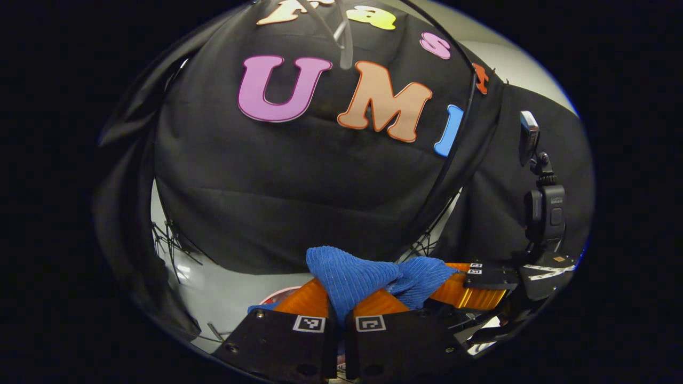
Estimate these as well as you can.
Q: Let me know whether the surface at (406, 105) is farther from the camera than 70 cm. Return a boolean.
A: False
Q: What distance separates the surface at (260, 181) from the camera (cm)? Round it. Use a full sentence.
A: In this image, the depth of the surface at (260, 181) is roughly 55 cm.
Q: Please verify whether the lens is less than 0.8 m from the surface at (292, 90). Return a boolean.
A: True
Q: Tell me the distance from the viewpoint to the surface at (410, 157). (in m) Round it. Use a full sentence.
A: In this image, the depth of the surface at (410, 157) is roughly 0.63 m.
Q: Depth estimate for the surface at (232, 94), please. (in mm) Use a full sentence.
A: Seen from the camera, the surface at (232, 94) lies at a depth of 362 mm.
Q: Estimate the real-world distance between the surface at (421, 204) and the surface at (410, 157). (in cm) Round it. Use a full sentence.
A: From the surface at (421, 204) to the surface at (410, 157) it is 26 cm.
